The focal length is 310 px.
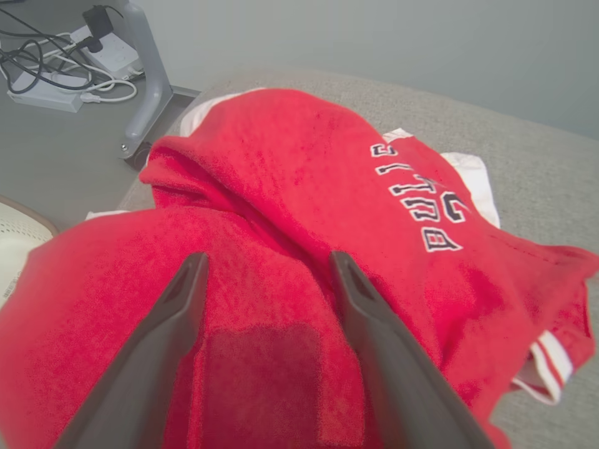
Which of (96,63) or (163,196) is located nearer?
(163,196)

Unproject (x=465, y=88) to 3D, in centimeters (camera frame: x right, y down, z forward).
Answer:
(26.0, -21.2, 49.5)

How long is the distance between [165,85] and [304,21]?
13.87 inches

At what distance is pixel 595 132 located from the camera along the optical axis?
499 mm

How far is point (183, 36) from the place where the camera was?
539mm

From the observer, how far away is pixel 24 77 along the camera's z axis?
723mm

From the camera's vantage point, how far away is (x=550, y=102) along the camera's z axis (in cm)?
47.7

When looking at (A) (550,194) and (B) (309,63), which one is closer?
(A) (550,194)

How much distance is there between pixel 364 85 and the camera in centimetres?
30.1

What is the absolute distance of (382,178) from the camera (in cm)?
14.4

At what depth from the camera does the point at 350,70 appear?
51.8cm

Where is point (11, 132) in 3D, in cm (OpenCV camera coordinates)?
(-68.1, -21.8, 65.6)

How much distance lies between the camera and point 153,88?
0.634 metres

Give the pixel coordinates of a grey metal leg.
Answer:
[148,80]

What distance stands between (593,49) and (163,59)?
2.280ft

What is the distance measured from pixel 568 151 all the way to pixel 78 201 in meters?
0.748

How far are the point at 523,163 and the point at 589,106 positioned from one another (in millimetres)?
345

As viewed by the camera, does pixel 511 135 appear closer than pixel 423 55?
Yes
